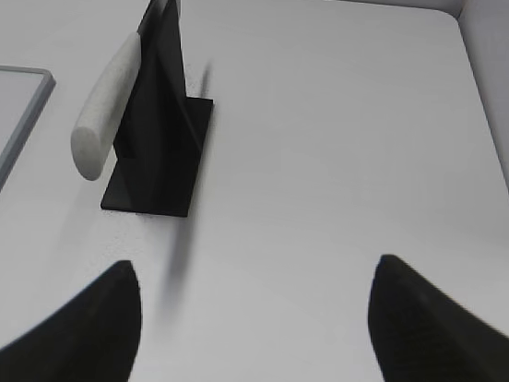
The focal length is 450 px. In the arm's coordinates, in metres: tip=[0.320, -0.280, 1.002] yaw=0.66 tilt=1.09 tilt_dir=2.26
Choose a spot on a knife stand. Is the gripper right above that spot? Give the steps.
Knife stand: pixel (159, 135)
Where the gripper would land: below the picture
Gap right in the picture ~ -0.090 m
Gap up in the picture ~ 0.232 m
Picture right, in the arm's axes = (cos(yaw), sin(yaw)) = (cos(0.66), sin(0.66)) = (0.790, 0.613)
Picture up, in the arm's axes = (-sin(yaw), cos(yaw)) = (-0.613, 0.790)
Move = gap right * picture right + gap up * picture up = -0.090 * (0.790, 0.613) + 0.232 * (-0.613, 0.790) = (-0.213, 0.128) m
Goal = tip + move = (0.320, -0.280) + (-0.213, 0.128) = (0.107, -0.152) m
Distance to move = sqrt((-0.213)**2 + 0.128**2) = 0.249 m
Lined up (within 0.02 m)? 0.249 >= 0.02, so no
